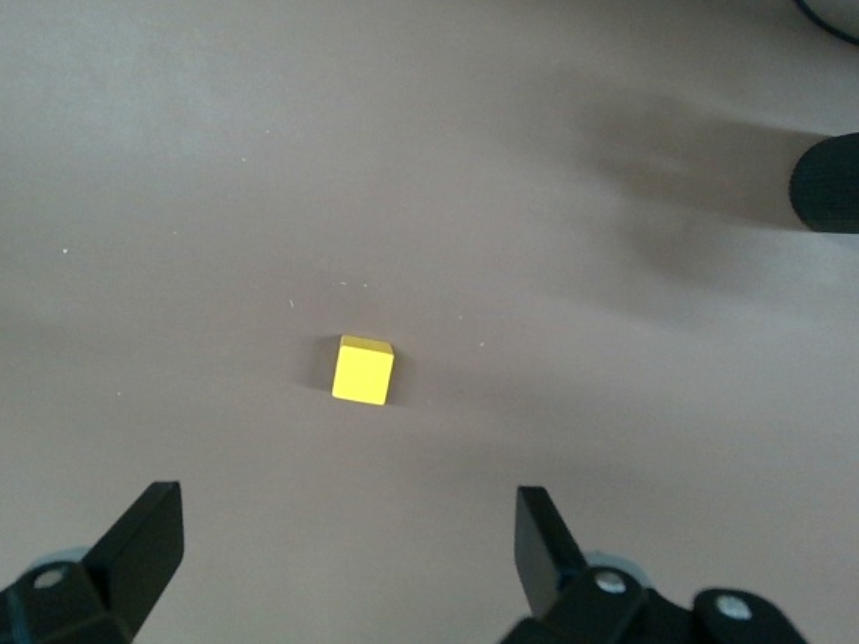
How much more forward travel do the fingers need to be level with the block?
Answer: Close to 357 mm.
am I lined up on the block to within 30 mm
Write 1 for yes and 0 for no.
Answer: 0
